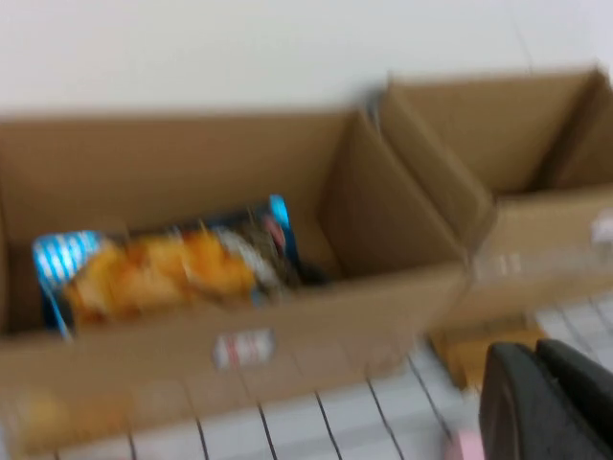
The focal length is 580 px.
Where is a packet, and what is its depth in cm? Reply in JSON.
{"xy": [233, 261], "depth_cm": 48.5}
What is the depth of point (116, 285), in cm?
43.9
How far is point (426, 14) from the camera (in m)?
0.49
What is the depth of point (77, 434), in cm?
37.8
